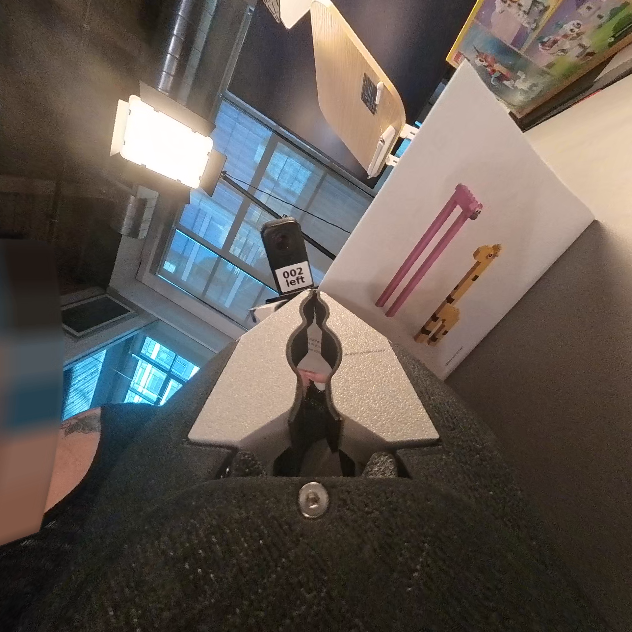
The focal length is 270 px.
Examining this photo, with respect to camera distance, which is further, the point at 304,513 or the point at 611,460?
the point at 611,460

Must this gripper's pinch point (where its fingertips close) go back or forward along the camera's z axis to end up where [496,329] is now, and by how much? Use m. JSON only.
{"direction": "forward", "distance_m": 0.029}

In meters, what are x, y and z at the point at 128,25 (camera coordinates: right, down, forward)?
(-1.444, -2.235, 2.042)

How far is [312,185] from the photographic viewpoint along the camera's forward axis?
2.94 metres

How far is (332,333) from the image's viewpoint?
10.1 centimetres

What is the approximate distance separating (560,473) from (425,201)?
13.6 centimetres

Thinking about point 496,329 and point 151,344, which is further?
point 151,344

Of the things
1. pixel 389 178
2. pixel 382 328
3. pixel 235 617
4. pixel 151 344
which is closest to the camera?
pixel 235 617

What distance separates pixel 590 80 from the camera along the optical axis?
271 millimetres

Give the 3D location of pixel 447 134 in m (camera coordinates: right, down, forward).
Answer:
(0.065, -0.090, 0.132)

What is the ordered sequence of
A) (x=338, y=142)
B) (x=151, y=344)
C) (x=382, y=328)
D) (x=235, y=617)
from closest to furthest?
1. (x=235, y=617)
2. (x=382, y=328)
3. (x=338, y=142)
4. (x=151, y=344)

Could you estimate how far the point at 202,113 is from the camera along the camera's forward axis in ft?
8.88

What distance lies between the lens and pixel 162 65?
2.02 metres

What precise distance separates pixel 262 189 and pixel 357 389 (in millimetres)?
3359

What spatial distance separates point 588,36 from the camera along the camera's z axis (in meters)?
0.26

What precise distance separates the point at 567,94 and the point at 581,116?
9.2 centimetres

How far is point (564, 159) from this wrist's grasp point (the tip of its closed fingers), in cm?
26.3

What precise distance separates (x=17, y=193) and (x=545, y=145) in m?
3.15

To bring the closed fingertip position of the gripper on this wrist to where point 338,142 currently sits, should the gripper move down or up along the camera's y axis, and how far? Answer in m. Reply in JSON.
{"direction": "up", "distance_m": 0.936}

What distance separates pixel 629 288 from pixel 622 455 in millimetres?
76

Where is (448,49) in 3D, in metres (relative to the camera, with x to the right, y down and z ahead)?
(0.620, -1.250, 1.244)

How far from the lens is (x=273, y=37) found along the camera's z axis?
133.5 centimetres

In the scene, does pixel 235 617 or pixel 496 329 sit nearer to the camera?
pixel 235 617

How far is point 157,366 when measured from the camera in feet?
12.46

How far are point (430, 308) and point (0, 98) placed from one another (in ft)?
9.40

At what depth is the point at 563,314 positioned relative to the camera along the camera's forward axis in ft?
0.47

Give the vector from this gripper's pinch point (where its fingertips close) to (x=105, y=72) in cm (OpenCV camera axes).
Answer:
(-165.1, -189.1, 192.4)
